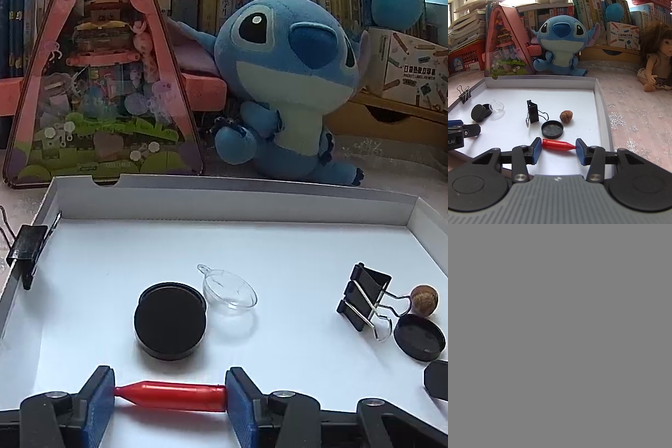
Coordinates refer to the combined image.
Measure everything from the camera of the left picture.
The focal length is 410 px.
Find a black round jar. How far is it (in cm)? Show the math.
Pixel: (170, 322)
Opposite edges: (170, 282), (170, 361)
Size in pixels = 361 − 282 = 79 px
Actual size ≈ 3.7 cm
Depth = focal length × actual size / size in pixels = 410 × 3.7 / 79 = 19.2 cm
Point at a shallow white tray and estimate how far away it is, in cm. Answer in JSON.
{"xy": [285, 196], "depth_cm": 30.1}
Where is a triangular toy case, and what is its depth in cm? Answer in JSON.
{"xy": [102, 75], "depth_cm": 32.2}
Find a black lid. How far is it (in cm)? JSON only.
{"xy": [419, 337], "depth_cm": 20.8}
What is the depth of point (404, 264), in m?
0.28
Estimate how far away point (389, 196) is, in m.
0.31
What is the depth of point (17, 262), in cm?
19.6
